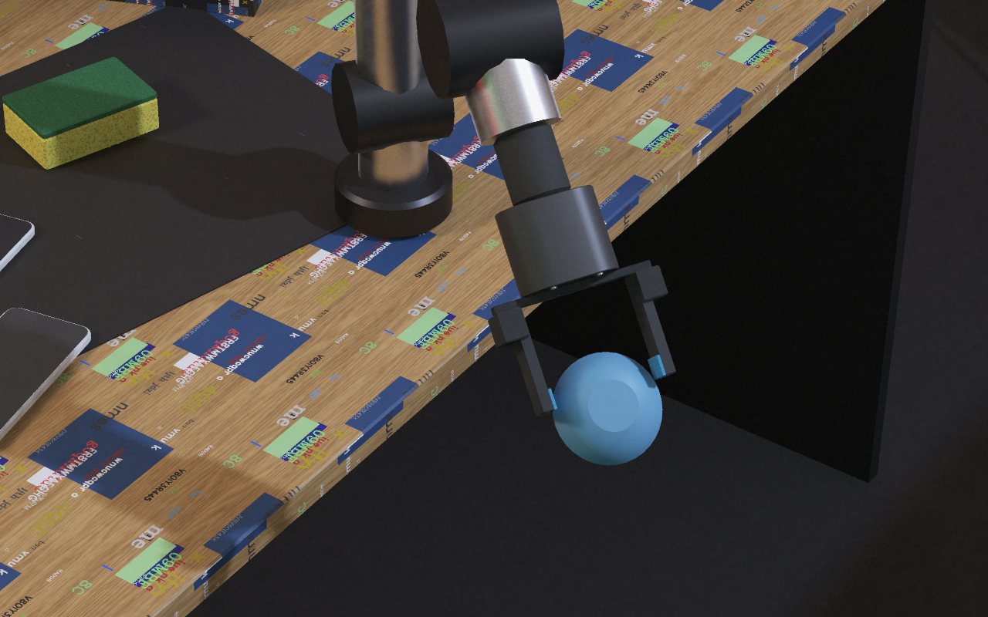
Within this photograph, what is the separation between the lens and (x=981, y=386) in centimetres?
331.6

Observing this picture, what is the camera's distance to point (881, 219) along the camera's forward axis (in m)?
2.976

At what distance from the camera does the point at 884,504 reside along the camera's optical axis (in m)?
3.149

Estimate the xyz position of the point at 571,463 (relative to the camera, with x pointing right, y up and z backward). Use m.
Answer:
(0.086, -0.172, -3.200)

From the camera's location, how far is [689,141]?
98.44 inches

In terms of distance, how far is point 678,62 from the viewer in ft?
8.540

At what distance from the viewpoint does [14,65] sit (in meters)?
2.586

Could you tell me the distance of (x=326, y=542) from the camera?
3.090 metres

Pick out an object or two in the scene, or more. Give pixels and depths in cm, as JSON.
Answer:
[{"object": "sponge", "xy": [80, 112], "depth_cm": 245.3}]

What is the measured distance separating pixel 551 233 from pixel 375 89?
410 mm

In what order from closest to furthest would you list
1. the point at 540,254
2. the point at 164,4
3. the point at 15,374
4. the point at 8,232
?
the point at 540,254, the point at 15,374, the point at 8,232, the point at 164,4

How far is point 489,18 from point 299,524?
126.8 cm

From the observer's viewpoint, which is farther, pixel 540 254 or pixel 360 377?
pixel 360 377

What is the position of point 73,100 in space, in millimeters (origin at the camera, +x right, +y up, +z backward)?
(-361, 179, -2468)

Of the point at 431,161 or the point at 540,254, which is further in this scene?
the point at 431,161

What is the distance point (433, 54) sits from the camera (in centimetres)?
196.9

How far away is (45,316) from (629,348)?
1138mm

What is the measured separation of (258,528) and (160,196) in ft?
1.402
